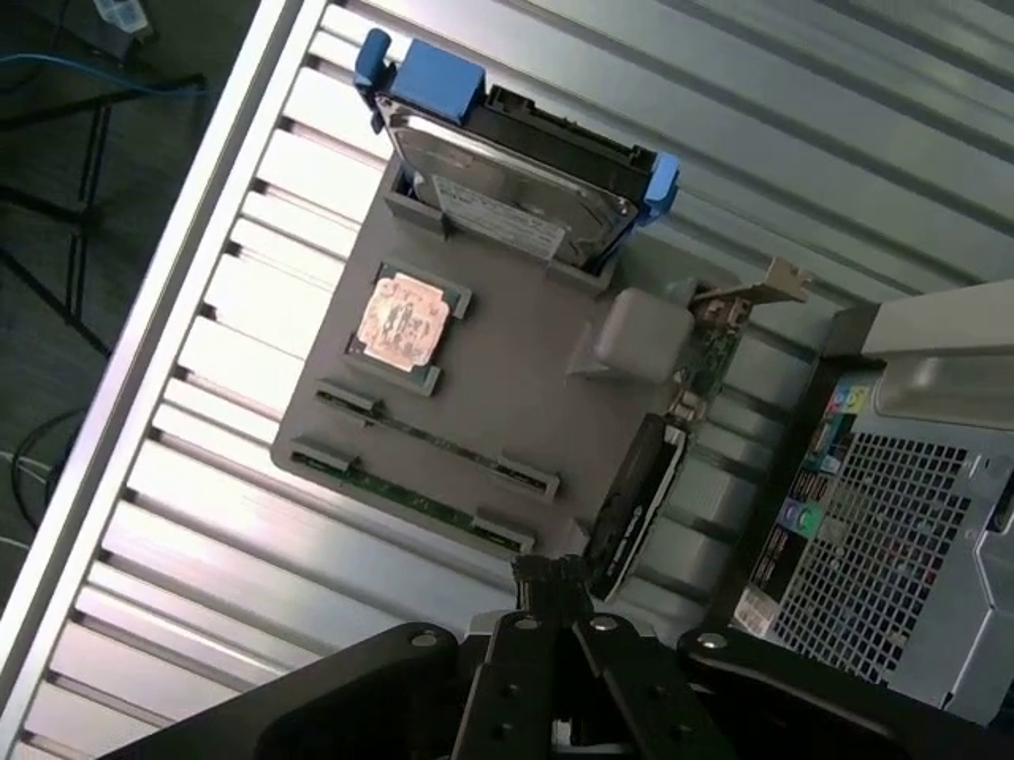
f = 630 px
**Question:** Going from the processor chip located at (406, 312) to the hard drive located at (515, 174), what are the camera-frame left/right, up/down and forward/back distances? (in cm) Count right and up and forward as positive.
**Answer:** (6, 3, -12)

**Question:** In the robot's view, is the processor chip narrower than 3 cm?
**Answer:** Nope.

